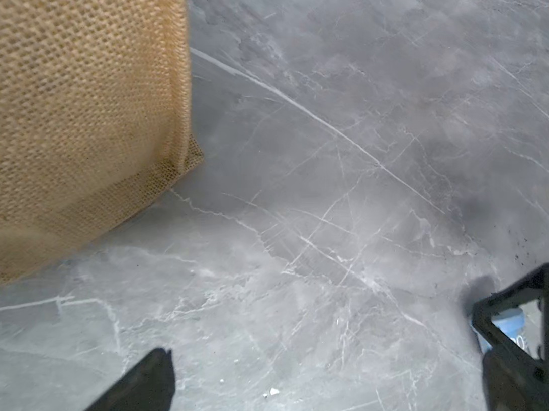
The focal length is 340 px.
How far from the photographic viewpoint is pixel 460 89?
327mm

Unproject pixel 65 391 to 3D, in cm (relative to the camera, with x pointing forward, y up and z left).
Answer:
(23.7, -10.2, 12.0)

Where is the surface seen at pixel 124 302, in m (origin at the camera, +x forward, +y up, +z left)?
(0.249, -0.058, 0.094)

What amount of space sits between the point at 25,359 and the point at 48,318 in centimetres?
2.2

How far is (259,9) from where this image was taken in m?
0.304

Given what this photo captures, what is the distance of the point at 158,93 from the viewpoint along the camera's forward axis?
154 mm

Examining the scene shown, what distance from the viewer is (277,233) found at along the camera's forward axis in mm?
271

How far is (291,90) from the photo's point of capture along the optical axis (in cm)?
29.5

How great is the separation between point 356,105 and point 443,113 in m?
0.097

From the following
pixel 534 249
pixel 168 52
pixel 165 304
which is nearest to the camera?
pixel 168 52

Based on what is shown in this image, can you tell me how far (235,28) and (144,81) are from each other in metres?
0.187

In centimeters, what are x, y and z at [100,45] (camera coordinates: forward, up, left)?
(11.3, 4.7, 5.3)

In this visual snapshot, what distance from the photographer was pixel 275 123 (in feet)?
0.942

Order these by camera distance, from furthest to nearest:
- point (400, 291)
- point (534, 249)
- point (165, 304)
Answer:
1. point (534, 249)
2. point (400, 291)
3. point (165, 304)

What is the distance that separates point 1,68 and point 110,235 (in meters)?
0.166

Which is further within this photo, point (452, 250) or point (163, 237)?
point (452, 250)

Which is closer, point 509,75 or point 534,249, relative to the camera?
point 534,249

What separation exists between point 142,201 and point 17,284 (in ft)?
0.266

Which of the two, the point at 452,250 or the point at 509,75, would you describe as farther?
the point at 509,75

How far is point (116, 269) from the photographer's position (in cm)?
25.2

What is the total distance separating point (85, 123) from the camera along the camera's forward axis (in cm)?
13.6

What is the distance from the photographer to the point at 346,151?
29.3cm

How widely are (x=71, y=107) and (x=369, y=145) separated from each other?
9.14 inches
